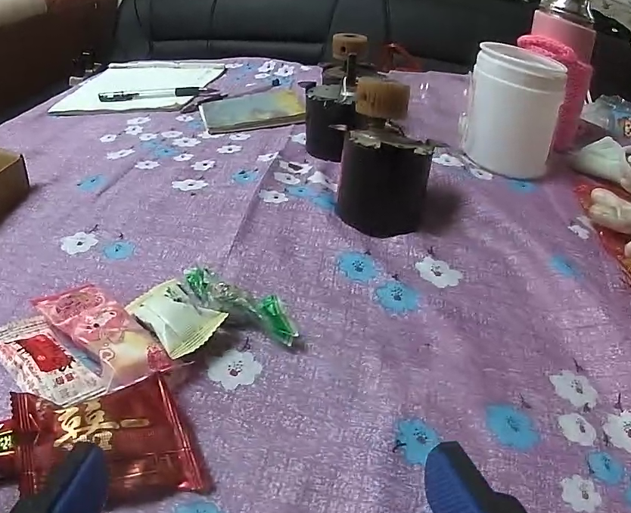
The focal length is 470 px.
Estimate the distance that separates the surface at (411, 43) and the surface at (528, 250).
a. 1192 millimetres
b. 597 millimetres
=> a
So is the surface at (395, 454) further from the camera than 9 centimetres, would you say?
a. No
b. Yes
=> b
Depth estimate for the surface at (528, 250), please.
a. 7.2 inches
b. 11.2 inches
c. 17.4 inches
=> b
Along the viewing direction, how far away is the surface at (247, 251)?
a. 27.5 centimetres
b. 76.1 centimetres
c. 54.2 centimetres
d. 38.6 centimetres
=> a
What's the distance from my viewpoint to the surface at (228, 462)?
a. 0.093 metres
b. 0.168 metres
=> b
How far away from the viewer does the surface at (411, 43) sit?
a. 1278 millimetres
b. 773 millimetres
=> a
